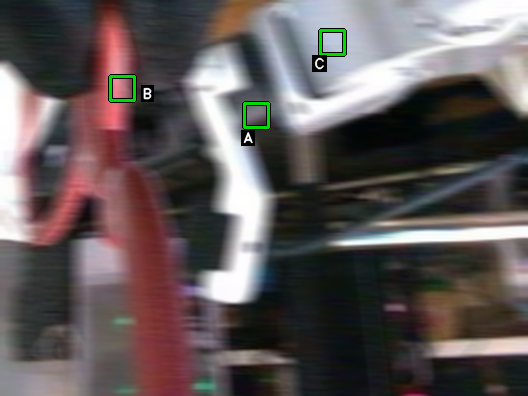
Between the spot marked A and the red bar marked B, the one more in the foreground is the red bar marked B.
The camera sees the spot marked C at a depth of 27.0 centimeters.
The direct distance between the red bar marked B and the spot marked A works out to 19.5 centimeters.
